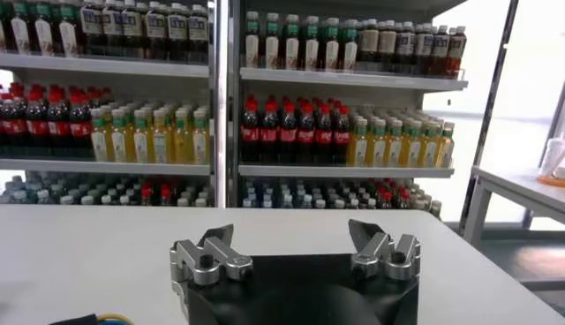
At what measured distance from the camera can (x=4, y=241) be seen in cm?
44.2

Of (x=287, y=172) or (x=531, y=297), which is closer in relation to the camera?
(x=531, y=297)

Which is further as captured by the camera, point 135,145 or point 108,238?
point 135,145

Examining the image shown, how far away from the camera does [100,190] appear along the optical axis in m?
1.22

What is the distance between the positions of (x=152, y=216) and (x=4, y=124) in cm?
91.6

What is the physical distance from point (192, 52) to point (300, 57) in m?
0.40

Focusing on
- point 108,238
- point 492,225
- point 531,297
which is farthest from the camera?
point 492,225

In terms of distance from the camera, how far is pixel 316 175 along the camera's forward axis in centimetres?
115.3

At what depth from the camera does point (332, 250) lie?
0.47 m

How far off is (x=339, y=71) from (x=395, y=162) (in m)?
0.43

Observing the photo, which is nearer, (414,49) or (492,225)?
(414,49)

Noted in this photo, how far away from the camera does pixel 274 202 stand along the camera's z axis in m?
1.25

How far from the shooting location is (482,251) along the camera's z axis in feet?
6.43

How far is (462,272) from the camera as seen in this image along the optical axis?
1.429 feet

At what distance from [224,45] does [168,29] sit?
0.27 meters

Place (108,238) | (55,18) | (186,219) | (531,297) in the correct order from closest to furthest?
(531,297)
(108,238)
(186,219)
(55,18)

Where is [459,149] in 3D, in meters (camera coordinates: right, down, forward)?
(1.076, -0.102, 1.805)

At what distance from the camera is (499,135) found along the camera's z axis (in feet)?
6.20

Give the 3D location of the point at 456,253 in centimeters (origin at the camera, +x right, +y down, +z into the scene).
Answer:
(28.5, 14.5, 48.5)

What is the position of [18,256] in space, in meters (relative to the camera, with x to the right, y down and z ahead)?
(-0.376, 0.127, 0.410)

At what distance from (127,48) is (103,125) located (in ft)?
0.97

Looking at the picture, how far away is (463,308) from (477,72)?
5.683 feet

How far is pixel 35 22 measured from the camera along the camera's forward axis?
3.198ft
